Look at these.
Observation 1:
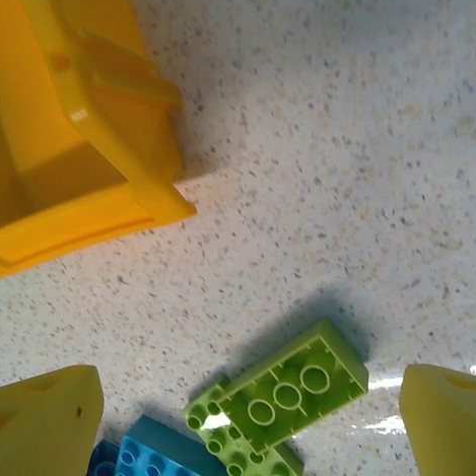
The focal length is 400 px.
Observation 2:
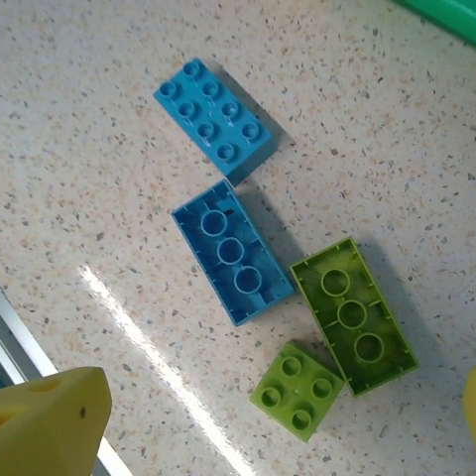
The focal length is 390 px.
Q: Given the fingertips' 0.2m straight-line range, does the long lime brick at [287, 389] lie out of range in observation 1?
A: No.
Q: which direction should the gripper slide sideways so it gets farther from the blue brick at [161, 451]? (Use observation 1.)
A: Right.
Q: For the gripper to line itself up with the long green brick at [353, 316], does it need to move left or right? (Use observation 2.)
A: Right.
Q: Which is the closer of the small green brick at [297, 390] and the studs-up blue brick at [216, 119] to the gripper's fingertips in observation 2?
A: The small green brick.
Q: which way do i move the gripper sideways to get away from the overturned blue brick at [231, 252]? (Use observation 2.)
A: Right.
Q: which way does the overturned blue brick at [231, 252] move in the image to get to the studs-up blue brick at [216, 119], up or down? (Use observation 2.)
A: Up.
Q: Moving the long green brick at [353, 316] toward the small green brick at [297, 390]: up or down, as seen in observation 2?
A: Down.
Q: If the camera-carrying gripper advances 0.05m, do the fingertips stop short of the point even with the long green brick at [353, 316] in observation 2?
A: Yes.
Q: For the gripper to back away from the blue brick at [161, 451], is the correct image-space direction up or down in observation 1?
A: Up.
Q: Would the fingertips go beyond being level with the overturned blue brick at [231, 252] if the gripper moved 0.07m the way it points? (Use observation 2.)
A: No.
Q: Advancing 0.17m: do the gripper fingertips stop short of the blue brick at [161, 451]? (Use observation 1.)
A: No.
